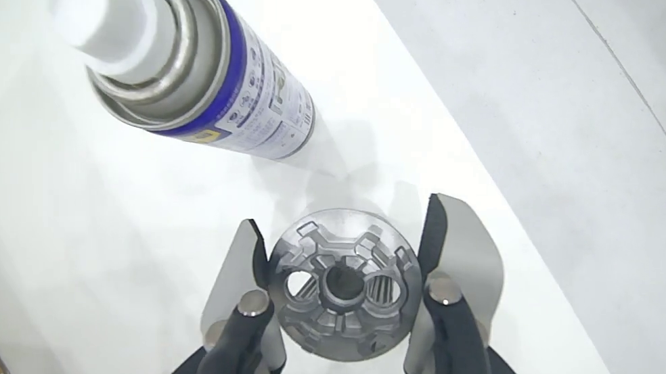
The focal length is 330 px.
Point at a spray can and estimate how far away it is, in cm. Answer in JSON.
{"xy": [205, 65], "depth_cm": 7.9}
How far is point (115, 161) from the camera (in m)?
0.193
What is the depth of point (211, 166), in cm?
18.6
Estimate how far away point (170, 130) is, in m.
0.090
